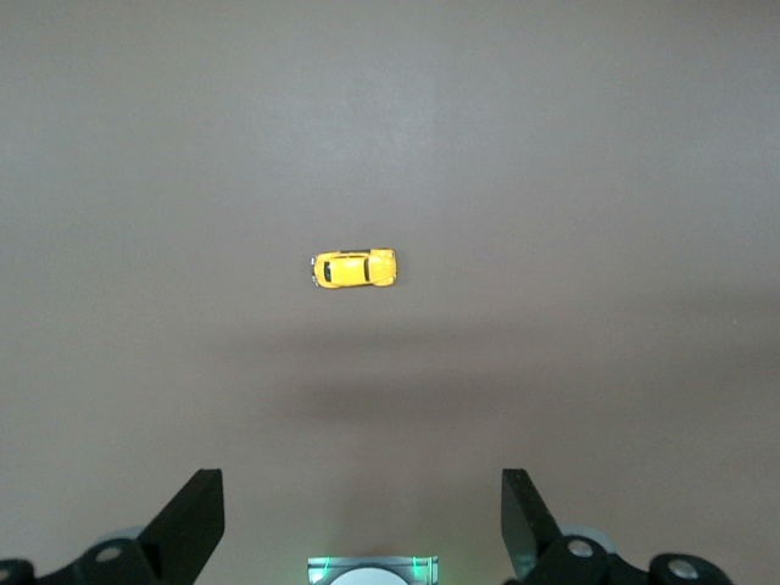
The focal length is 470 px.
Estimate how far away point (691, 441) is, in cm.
68.0
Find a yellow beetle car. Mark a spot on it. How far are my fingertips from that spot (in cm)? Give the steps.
Where the fingertips would meet: at (364, 476), depth ≈ 16.4 cm
Yellow beetle car: at (343, 268), depth ≈ 59.0 cm
Forward = object depth − fingertip depth = 59.0 − 16.4 = 42.6 cm
Right of the fingertips ≈ -5.3 cm
Down from the fingertips ≈ -9.8 cm
Distance = √(forward² + right² + down²) = √(42.6² + (-5.3)² + (-9.8)²) = 44.0 cm
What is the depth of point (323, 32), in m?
0.570
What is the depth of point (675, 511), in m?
0.701
